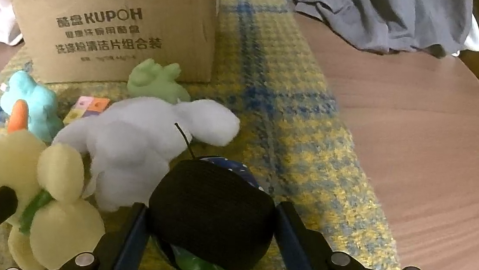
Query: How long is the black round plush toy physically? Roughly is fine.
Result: Somewhere around 5 cm.
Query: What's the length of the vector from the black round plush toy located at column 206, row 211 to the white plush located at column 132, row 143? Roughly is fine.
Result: About 8 cm, straight-line.
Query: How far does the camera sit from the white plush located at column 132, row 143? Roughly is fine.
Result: The white plush located at column 132, row 143 sits about 16 cm away.
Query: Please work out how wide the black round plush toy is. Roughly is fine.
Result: It measures about 4 cm.
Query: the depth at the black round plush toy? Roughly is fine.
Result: Roughly 10 cm from the viewpoint.
